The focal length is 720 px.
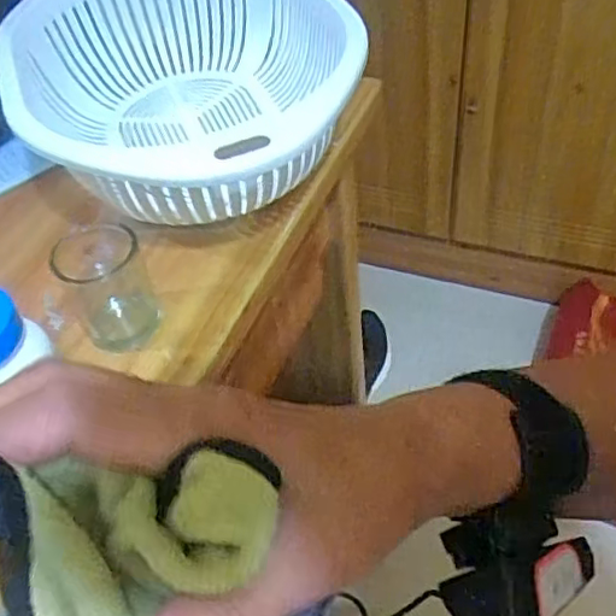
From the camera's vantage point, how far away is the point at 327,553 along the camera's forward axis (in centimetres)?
21.2

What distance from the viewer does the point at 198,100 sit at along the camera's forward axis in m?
0.621

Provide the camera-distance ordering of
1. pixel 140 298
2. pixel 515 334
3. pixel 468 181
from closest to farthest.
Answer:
1. pixel 140 298
2. pixel 468 181
3. pixel 515 334

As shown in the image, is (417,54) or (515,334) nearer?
(417,54)

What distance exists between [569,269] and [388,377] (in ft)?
1.217

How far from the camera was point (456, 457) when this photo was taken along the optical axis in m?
0.258

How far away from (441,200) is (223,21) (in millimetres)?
719

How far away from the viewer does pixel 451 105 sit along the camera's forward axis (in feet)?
3.559

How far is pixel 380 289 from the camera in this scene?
1364 millimetres

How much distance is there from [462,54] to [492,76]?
90 mm

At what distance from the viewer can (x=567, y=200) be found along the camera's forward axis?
1.162m

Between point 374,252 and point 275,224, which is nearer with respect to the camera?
point 275,224

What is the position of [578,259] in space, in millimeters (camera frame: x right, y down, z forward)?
(469, -84, 1251)

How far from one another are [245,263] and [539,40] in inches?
24.17

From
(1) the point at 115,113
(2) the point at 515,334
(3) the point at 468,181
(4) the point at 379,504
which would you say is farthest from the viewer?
(2) the point at 515,334

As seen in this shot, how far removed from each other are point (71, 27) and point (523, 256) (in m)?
0.918

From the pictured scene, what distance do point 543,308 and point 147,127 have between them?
93.9cm

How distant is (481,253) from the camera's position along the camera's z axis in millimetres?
1319

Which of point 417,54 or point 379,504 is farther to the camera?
point 417,54

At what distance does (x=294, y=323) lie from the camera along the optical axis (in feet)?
2.102

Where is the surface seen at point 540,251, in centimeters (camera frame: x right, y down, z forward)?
(41.1, -10.0, 126.9)

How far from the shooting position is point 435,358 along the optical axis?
133.2 cm

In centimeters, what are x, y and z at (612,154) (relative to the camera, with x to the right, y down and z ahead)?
(45.5, -22.8, 106.7)
